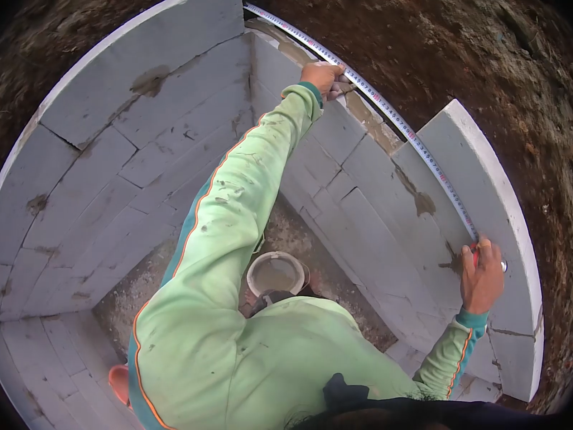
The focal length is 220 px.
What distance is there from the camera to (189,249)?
239 millimetres

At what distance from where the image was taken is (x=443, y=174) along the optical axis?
331mm

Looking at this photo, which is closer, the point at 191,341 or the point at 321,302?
the point at 191,341

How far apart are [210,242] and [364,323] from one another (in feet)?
4.715

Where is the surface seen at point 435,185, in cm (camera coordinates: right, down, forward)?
(30.2, -5.9, 37.0)

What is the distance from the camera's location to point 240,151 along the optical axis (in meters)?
0.302

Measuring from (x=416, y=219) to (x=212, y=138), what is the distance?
84.0cm

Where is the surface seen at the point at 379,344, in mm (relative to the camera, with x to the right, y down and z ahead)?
(641, 904, 1242)

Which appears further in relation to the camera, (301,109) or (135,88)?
(135,88)

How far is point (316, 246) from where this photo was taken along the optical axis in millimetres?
1387

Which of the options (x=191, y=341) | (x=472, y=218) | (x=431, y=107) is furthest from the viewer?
(x=431, y=107)

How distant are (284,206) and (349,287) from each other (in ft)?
2.228

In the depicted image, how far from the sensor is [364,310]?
1317 millimetres

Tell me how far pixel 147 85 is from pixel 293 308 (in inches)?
26.78

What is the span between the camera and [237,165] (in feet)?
0.957

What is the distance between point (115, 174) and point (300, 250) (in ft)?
3.641

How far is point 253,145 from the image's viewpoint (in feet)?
0.999

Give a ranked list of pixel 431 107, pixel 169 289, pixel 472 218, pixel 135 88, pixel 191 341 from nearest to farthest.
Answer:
pixel 191 341
pixel 169 289
pixel 472 218
pixel 431 107
pixel 135 88

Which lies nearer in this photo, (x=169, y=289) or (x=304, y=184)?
(x=169, y=289)

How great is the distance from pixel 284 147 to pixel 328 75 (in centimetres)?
16.9

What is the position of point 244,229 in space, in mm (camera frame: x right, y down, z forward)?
(-55, 19, 284)

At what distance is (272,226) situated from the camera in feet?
4.683

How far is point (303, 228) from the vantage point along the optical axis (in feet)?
4.620
